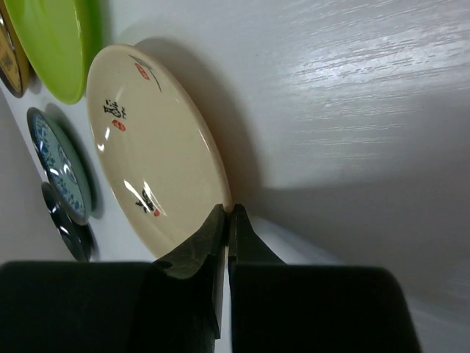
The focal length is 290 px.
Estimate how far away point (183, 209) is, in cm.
19.0
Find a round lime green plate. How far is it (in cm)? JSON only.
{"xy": [57, 31], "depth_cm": 22.6}
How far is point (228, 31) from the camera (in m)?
0.118
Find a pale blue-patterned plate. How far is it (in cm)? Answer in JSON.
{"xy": [59, 161], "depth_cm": 37.8}
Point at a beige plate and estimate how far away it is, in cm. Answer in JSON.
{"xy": [157, 151], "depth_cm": 18.7}
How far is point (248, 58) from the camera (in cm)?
11.6
